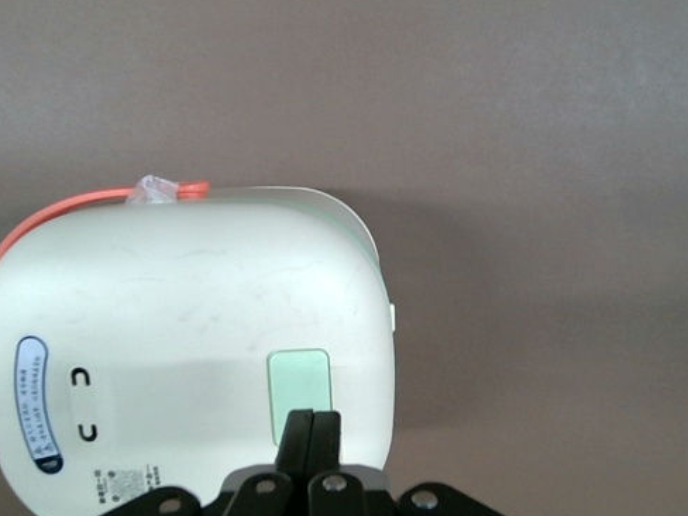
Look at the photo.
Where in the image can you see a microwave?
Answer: Not in frame
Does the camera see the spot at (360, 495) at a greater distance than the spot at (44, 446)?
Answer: No
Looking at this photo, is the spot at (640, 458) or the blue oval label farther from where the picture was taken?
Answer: The spot at (640, 458)
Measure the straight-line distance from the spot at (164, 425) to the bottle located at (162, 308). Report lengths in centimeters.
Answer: Bottle not visible
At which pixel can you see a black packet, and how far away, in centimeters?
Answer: Not in the image
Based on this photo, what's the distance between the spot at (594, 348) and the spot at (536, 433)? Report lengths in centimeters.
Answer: ~8.0 centimeters
